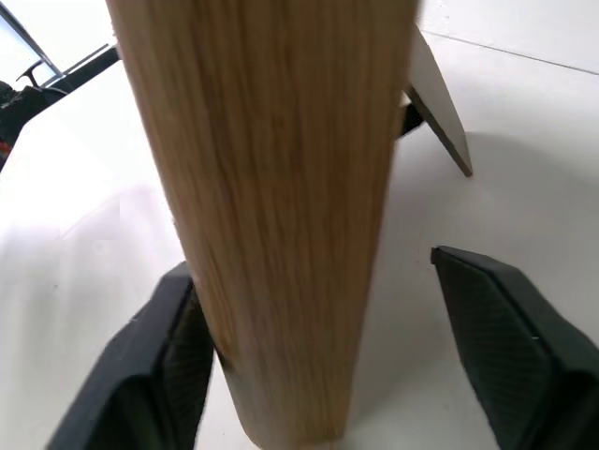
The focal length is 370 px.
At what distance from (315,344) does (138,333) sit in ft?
0.103

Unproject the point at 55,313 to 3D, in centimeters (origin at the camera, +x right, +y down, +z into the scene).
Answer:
(-13.0, 4.8, 19.9)

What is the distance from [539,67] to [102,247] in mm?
255

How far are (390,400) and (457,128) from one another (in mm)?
108

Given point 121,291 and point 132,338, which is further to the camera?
point 121,291

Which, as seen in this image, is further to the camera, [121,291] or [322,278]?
[121,291]

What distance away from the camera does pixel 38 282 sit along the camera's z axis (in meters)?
0.229

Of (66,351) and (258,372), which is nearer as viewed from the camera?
(258,372)

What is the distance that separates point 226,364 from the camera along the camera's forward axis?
0.077 metres

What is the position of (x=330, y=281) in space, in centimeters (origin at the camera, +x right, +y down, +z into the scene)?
(0.6, 0.9, 6.1)

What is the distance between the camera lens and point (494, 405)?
71 millimetres

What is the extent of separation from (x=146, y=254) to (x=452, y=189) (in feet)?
0.509

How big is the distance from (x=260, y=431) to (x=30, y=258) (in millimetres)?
246

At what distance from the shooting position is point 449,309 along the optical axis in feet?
0.287

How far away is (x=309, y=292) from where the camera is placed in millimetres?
61

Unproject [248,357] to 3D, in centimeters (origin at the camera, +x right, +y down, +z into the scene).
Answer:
(-0.9, 2.5, 7.0)

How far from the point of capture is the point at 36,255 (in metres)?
0.257

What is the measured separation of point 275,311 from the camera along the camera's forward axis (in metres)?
0.062

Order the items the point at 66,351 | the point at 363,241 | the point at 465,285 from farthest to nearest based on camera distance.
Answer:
1. the point at 66,351
2. the point at 465,285
3. the point at 363,241

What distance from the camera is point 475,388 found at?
0.254ft

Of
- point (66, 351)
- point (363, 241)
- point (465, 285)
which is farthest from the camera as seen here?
point (66, 351)

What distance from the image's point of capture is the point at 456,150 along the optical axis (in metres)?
0.135
